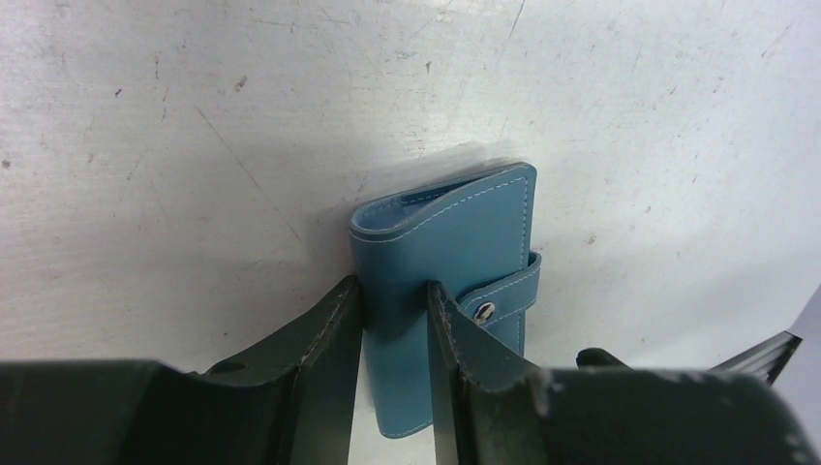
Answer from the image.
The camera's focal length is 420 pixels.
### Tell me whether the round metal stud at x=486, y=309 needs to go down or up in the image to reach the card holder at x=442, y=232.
up

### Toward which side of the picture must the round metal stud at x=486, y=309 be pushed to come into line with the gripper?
left

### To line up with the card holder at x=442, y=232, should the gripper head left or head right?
right

